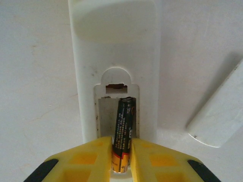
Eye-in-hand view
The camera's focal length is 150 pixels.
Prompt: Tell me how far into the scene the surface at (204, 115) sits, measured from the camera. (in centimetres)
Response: 9.5 centimetres

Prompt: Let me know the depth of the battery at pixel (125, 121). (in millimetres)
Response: 84 millimetres

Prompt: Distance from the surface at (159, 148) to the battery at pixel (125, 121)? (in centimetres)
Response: 2.3 centimetres

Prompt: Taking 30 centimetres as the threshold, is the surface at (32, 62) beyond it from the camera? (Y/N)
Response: N

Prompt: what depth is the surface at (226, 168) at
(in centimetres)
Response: 10.6 centimetres

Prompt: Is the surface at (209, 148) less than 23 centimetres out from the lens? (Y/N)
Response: Y

